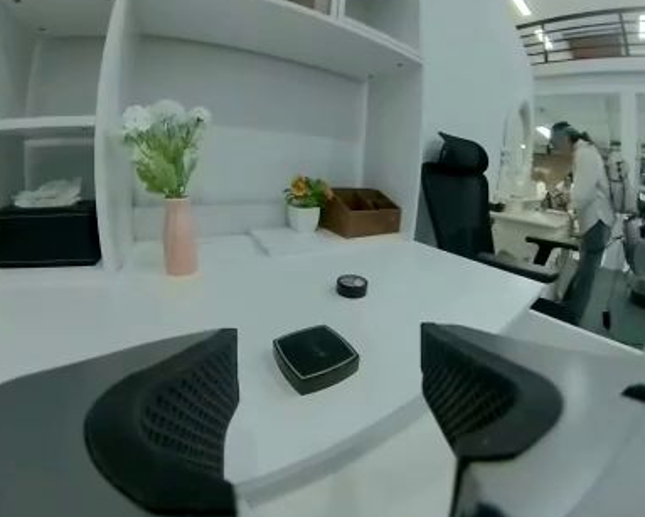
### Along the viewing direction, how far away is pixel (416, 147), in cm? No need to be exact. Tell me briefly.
Pixel (416, 147) is at a depth of 61 centimetres.

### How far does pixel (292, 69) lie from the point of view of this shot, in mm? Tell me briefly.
From the viewpoint of this photo, pixel (292, 69) is 593 millimetres away.

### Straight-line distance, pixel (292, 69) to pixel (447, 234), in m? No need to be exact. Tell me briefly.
distance from pixel (292, 69) to pixel (447, 234) is roughly 0.80 metres

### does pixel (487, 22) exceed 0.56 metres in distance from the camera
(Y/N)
Y

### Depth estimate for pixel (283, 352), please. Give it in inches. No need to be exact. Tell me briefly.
Seen from the camera, pixel (283, 352) lies at a depth of 9 inches.

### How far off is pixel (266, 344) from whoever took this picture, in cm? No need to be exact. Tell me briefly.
Pixel (266, 344) is at a depth of 27 centimetres.

